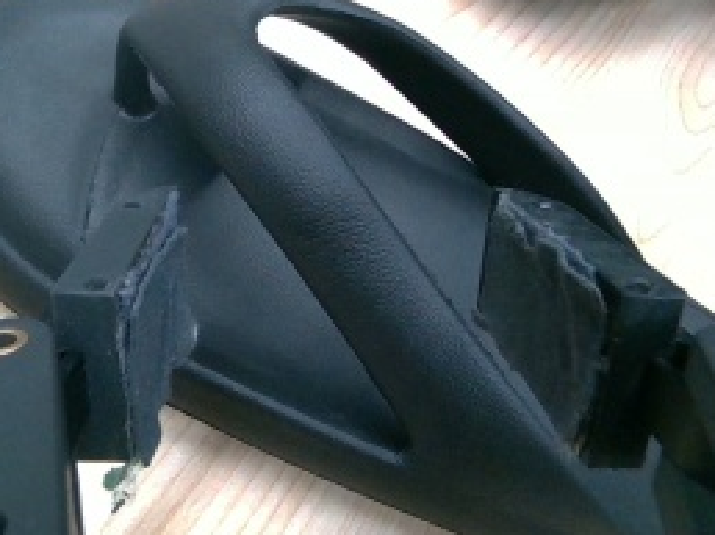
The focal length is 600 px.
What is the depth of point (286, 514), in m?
0.154
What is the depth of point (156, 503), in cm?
14.8
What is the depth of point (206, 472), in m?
0.154
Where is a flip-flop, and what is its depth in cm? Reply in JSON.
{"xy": [109, 92], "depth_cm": 18.1}
